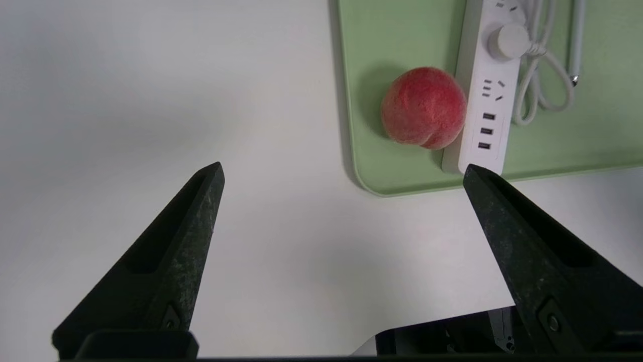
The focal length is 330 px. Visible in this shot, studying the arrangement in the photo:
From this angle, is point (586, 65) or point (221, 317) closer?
point (221, 317)

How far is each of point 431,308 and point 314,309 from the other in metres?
0.126

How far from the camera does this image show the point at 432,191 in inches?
12.63

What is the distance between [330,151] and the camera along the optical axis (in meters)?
0.317

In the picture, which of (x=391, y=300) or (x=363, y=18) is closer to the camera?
(x=363, y=18)

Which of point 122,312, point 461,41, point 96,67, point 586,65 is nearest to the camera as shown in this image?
point 122,312

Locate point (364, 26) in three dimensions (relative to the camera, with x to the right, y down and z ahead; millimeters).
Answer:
(42, -151, 313)

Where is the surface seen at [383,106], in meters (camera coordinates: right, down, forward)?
(0.056, -0.068, 0.289)

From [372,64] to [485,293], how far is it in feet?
0.894

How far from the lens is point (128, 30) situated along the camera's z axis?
0.285 meters

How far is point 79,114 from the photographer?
283 millimetres

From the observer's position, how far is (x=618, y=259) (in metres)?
0.374

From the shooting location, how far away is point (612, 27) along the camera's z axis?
35.2 centimetres

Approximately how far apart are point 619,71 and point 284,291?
435 mm

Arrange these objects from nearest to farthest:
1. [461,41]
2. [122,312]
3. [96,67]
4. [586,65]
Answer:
[122,312]
[96,67]
[461,41]
[586,65]

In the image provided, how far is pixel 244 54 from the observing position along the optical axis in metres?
0.300

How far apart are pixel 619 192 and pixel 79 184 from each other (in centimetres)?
56.4

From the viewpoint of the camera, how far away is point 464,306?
1.148 feet

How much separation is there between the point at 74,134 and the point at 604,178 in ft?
1.797

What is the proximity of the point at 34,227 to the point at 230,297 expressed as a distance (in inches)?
7.21

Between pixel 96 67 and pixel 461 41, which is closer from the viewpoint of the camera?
pixel 96 67

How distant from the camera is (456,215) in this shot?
341mm

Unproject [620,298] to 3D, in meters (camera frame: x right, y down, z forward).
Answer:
(0.062, 0.024, 0.067)
